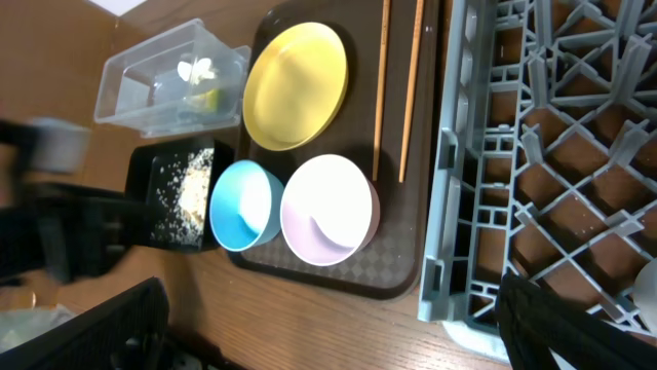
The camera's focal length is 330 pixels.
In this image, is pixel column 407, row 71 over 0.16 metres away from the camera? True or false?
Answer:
True
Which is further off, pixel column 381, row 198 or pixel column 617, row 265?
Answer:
Pixel column 381, row 198
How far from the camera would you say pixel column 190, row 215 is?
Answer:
0.571 metres
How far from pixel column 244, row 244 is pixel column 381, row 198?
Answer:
0.198 metres
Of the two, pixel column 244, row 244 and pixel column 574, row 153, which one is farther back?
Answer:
Pixel column 244, row 244
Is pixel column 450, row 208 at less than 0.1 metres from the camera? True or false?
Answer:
False
